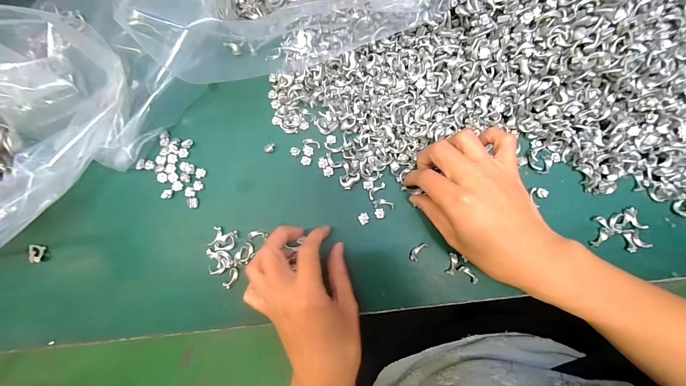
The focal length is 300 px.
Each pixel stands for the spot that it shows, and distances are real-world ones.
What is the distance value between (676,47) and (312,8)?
1.079 ft

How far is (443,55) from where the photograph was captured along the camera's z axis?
275 mm

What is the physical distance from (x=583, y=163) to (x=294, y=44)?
0.301 metres

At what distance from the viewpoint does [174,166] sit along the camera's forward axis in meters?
0.295

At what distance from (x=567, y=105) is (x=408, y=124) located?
5.64 inches

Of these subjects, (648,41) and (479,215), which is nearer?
(479,215)

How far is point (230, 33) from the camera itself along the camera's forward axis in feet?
1.001

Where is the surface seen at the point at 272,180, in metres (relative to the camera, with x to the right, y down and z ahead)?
(-0.070, -0.012, 0.294)

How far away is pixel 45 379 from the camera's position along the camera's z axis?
948 millimetres

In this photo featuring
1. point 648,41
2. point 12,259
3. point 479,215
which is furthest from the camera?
point 12,259

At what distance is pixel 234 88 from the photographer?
30.9 centimetres

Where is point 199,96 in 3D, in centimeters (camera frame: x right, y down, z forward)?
(-14.7, -10.0, 30.8)

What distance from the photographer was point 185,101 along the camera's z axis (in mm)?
304

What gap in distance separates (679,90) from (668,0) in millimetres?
78

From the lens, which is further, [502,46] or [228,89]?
[228,89]

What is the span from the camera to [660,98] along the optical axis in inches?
10.38

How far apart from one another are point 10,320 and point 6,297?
2.2 cm

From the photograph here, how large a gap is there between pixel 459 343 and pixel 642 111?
297 millimetres

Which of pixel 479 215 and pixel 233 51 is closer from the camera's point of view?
pixel 479 215

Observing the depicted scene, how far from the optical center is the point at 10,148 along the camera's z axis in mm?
282

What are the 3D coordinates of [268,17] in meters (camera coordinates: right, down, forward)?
(-0.076, -0.180, 0.306)

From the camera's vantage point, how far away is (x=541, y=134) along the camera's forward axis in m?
0.279

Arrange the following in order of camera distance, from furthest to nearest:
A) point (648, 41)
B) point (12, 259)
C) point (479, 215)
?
1. point (12, 259)
2. point (648, 41)
3. point (479, 215)
